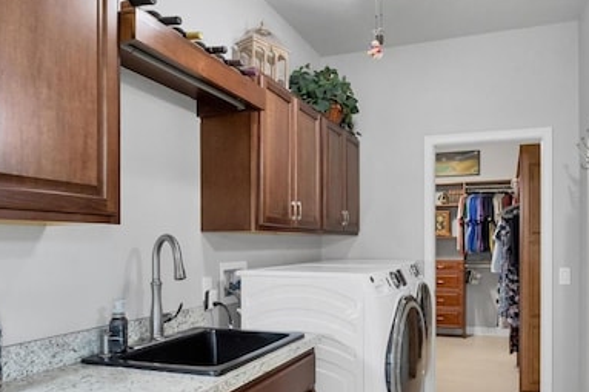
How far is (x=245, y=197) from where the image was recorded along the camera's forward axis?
2.23 m

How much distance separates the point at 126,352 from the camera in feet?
5.44

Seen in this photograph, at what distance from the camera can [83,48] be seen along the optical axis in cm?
141

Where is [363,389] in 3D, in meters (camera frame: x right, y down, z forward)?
(0.32, 0.89, 1.97)

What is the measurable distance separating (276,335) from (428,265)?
1797mm

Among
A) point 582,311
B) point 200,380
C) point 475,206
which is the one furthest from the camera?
point 475,206

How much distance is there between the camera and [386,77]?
11.8ft

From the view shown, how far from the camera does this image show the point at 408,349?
235 cm

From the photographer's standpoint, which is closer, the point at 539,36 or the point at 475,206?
the point at 539,36

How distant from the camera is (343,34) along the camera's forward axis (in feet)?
11.3

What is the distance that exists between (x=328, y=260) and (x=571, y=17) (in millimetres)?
2445

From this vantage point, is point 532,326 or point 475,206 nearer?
point 532,326

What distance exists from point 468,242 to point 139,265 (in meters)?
4.87

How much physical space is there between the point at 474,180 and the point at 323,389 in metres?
4.84

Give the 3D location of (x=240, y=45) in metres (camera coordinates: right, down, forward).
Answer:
(-0.26, -0.77, 2.51)

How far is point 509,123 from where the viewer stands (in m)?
3.17

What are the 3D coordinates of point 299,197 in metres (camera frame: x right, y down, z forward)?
(0.04, 0.02, 2.60)

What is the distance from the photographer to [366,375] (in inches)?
77.6

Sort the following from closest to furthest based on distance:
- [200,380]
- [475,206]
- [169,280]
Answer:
[200,380] → [169,280] → [475,206]

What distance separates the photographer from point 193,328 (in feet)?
6.99

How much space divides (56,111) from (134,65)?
0.63 metres

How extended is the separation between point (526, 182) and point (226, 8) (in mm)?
2683

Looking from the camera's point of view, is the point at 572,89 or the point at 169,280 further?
the point at 572,89
